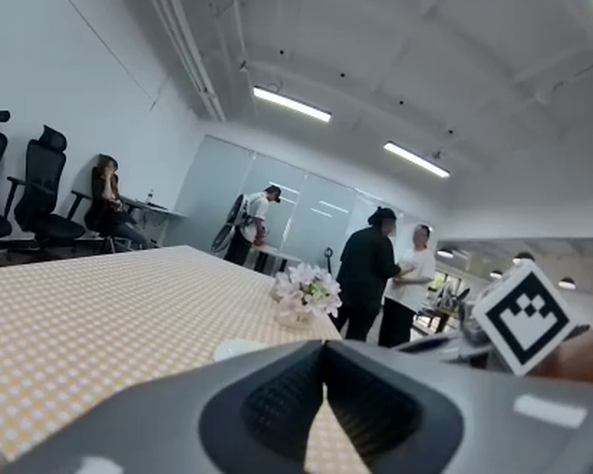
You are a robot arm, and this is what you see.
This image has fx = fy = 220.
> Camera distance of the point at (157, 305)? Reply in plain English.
Relative to the camera, the point at (157, 305) sits at a depth of 0.46 meters.
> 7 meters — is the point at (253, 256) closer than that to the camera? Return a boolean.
True
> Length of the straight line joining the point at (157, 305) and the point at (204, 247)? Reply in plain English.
The segment joining the point at (157, 305) and the point at (204, 247) has a length of 3.55 meters.
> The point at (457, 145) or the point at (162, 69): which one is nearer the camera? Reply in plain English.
Between the point at (457, 145) and the point at (162, 69), the lens is nearest to the point at (162, 69).
